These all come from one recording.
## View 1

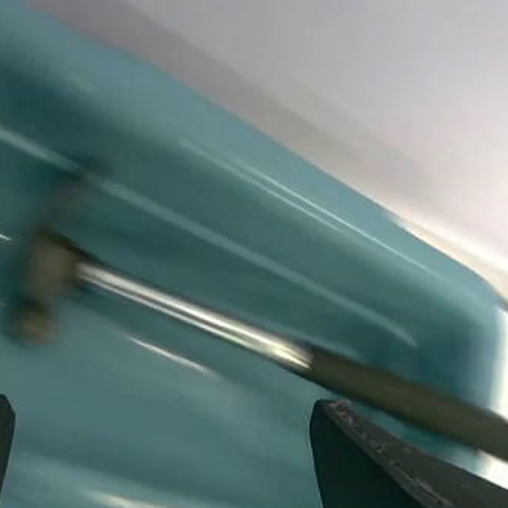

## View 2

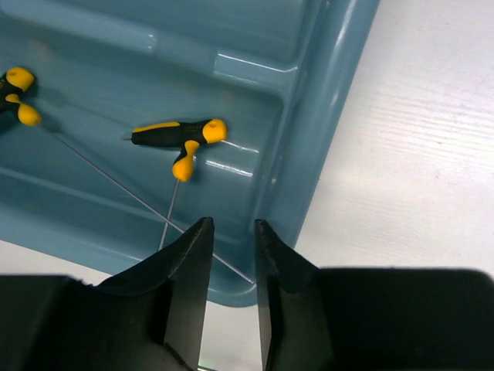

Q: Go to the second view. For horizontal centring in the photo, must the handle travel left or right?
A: right
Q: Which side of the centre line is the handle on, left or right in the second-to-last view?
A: right
